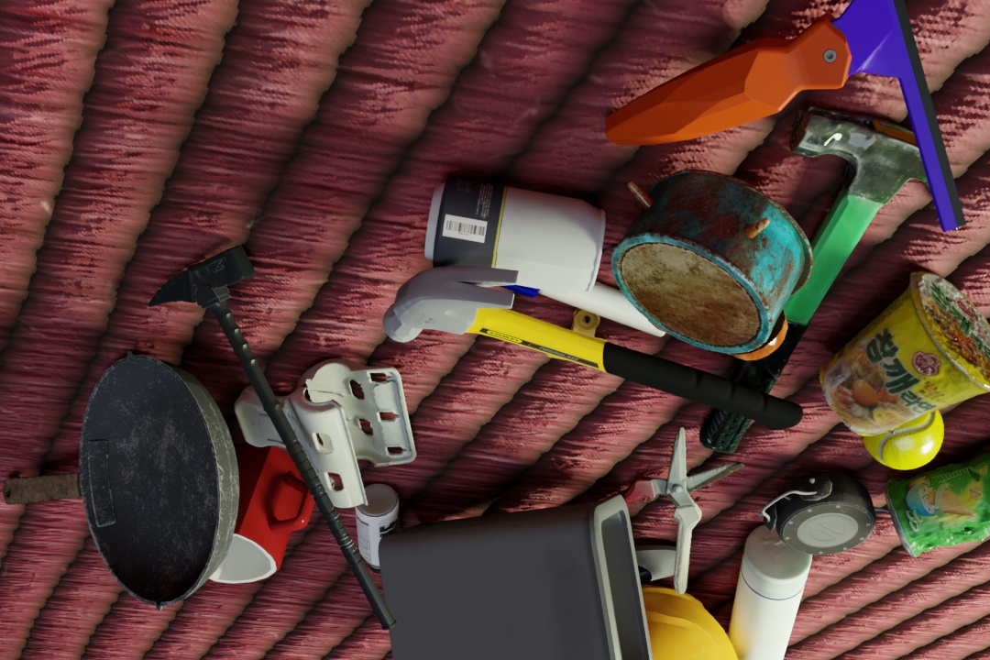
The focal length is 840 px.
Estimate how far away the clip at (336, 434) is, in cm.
71.0
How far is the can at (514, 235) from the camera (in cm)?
57.2
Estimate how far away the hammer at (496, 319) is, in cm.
61.6
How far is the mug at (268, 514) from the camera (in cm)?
76.4
